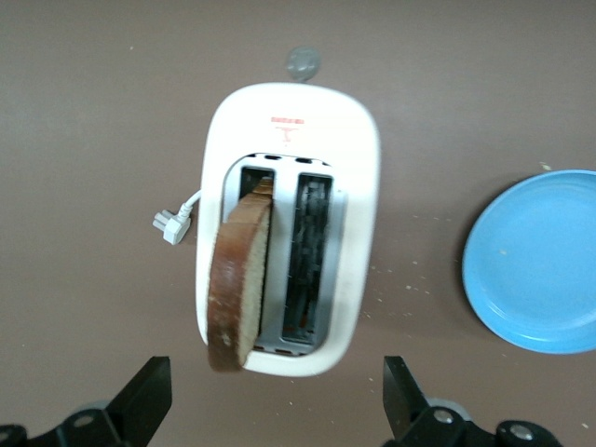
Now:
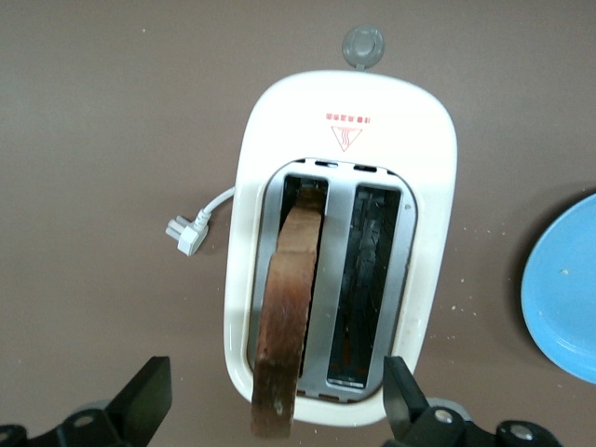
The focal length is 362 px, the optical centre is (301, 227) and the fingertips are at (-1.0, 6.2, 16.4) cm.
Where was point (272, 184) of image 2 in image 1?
[230, 175]
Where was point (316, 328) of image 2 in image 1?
[270, 292]
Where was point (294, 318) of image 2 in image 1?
[235, 268]
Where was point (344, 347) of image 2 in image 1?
[300, 314]
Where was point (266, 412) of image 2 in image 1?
[218, 344]
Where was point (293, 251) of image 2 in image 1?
[239, 222]
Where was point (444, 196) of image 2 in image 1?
[368, 181]
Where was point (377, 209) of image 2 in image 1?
[319, 195]
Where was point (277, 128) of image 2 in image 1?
[232, 130]
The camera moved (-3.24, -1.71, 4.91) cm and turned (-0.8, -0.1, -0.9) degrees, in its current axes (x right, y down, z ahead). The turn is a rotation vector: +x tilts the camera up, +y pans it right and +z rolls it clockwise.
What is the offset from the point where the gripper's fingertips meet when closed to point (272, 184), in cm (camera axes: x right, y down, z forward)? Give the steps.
Same point in image 1: (230, 175)
Lens distortion: small
Without the rotation = (230, 175) rotated by (0.8, 0.1, 0.9) degrees = (231, 169)
Shift in x = 231 - 272 = -41 px
Pixels from centre = 231 - 301 = -70 px
Depth = (focal length * move right - pixels from centre * move ahead) / shift = (362 * (-3.24) - (-70) * 4.91) / (-41) = (-1172.88 - (-343.7)) / (-41) = -829.18 / (-41) = 20.2 cm
Right of the camera = (x - centre x) * depth / focal length = (272 - 301) * 20.2 / 362 = -1.6 cm
Down from the camera = (y - centre y) * depth / focal length = (184 - 227) * 20.2 / 362 = -2.4 cm
From the fingertips = (right, down, depth) - fingertips = (-1.6, -2.4, 20.2) - (-1.0, 6.2, 16.4) = (-0.6, -8.6, 3.8) cm
If I closed now, would that point be between the fingertips? no
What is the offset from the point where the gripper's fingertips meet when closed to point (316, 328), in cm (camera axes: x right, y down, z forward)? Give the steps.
Same point in image 1: (270, 292)
Lens distortion: small
Without the rotation = (270, 292) rotated by (0.8, 0.1, 0.9) degrees = (270, 286)
Shift in x = 270 - 316 = -46 px
Pixels from centre = 270 - 301 = -31 px
Depth = (focal length * move right - pixels from centre * move ahead) / shift = (362 * (-3.24) - (-31) * 4.91) / (-46) = (-1172.88 - (-152.21)) / (-46) = -1020.67 / (-46) = 22.2 cm
Right of the camera = (x - centre x) * depth / focal length = (316 - 301) * 22.2 / 362 = 0.9 cm
Down from the camera = (y - centre y) * depth / focal length = (328 - 227) * 22.2 / 362 = 6.2 cm
From the fingertips = (right, down, depth) - fingertips = (0.9, 6.2, 22.2) - (-1.0, 6.2, 16.4) = (1.9, 0.0, 5.8) cm
If I closed now, would that point be between the fingertips? no
